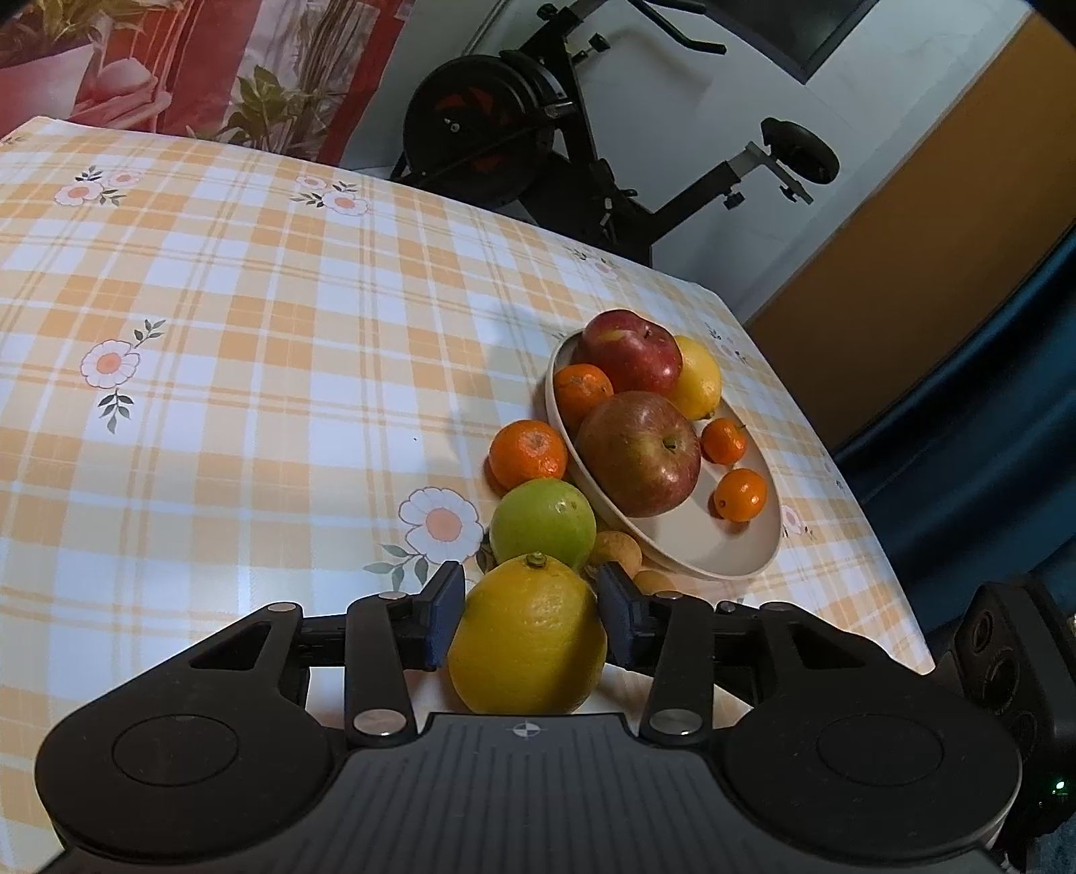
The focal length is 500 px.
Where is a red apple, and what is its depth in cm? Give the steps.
Location: (640, 450)
Edge pixels: (605, 401), (680, 503)
Span in the image = sqrt((680 - 605)^2 + (503 - 401)^2) = 127 px
Physical span: about 6.2 cm
Depth = focal length * physical span / span in the image = 500 * 6.2 / 127 = 24.4 cm
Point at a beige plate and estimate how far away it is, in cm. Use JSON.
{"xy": [685, 538], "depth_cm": 29.3}
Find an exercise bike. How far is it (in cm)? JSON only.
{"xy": [483, 120], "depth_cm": 110.9}
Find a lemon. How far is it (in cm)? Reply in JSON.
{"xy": [528, 645], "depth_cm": 13.0}
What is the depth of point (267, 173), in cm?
30.8
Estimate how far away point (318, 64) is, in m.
0.578
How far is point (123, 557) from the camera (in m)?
0.135
